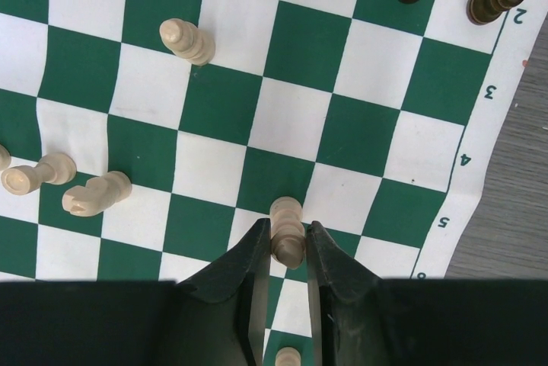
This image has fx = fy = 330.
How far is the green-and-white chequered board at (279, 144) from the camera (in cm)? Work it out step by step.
Physical span ≈ 26.7 cm
Endpoints: (4, 144), (493, 144)
Span in pixels = 493 − 4 = 489 px
Distance = focal length × physical span ÷ span in pixels = 330 × 26.7 ÷ 489 = 18.0 cm
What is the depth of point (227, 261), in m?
0.10
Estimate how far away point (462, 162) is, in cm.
17.8
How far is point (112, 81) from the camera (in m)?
0.17
